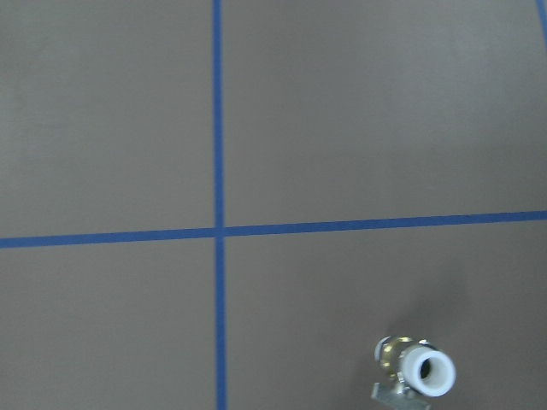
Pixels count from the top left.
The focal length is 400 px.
Of the two, the spot at pixel (472, 24) and the spot at pixel (81, 207), the farther is the spot at pixel (472, 24).
The distance from the camera to the spot at pixel (507, 151) is 452 mm.
The spot at pixel (457, 96) sits 463 mm from the camera.
Relative to the camera, the spot at pixel (50, 82) sits at a depth of 444 mm.
In this image, the depth of the spot at pixel (496, 269) is roughly 424 mm.
